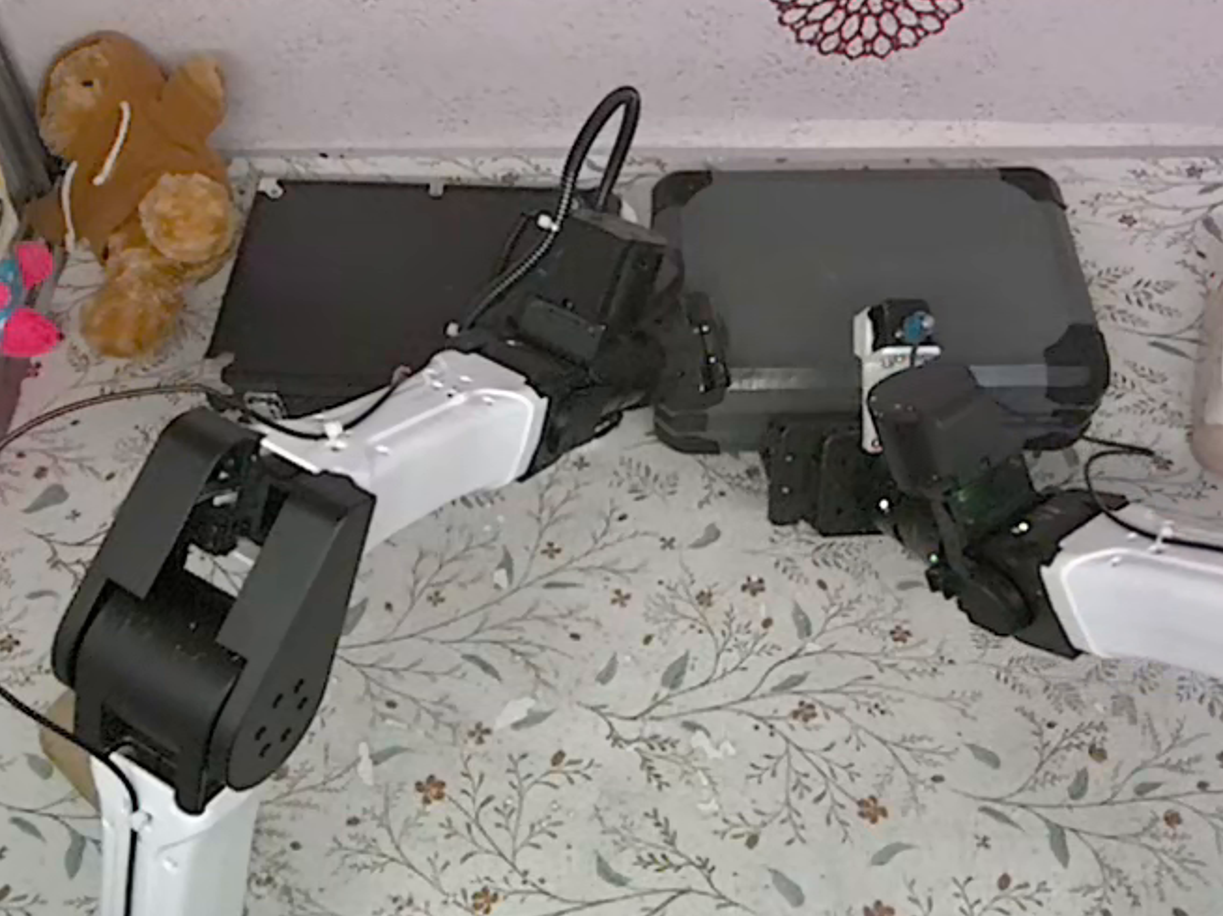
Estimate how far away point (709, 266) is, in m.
1.051
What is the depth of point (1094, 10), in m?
1.174
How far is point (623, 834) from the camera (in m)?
0.866
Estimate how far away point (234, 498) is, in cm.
58.3
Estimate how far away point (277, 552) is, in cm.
53.8
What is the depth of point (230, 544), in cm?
58.6
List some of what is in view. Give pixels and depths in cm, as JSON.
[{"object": "brown teddy bear", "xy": [135, 180], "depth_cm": 112.0}]
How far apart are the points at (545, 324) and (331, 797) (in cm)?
34.6
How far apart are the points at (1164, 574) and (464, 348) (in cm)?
35.4
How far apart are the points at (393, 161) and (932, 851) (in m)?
0.720
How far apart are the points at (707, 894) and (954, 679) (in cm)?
21.9
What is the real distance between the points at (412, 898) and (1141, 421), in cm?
62.7
